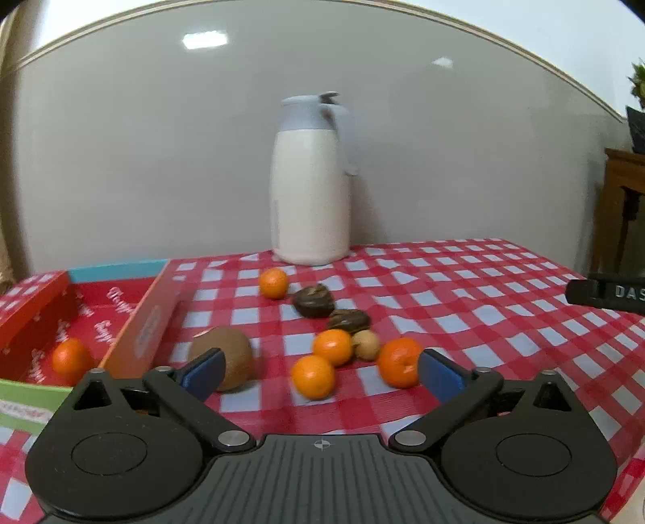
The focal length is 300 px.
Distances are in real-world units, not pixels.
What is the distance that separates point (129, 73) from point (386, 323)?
2.081 feet

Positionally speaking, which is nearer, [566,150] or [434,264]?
[434,264]

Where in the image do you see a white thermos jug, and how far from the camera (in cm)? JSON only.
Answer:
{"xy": [310, 181], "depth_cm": 41.8}

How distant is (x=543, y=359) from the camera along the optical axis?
0.743 ft

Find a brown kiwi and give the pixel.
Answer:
(230,358)

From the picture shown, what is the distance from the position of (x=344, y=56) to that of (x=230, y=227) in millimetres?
410

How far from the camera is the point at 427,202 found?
61.4 centimetres

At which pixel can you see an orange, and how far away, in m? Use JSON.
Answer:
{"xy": [71, 359], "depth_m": 0.178}

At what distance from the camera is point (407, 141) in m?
0.558

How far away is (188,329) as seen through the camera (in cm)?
29.8

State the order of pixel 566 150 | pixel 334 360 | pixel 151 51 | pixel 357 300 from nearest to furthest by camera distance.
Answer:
pixel 334 360 < pixel 357 300 < pixel 151 51 < pixel 566 150

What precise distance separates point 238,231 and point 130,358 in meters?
0.400

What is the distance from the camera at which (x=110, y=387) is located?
71 mm

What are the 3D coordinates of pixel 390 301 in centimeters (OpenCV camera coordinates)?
(8.2, 2.7, 35.9)

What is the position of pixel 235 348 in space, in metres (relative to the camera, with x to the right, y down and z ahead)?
(-0.064, 0.052, 0.212)

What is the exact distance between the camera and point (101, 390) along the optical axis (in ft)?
0.241

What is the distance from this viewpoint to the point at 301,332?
0.973 ft

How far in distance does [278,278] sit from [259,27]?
1.606ft

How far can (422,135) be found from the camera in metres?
0.558

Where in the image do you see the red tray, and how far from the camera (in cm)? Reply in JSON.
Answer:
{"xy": [150, 318], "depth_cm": 24.8}

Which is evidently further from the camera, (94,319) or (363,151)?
(363,151)
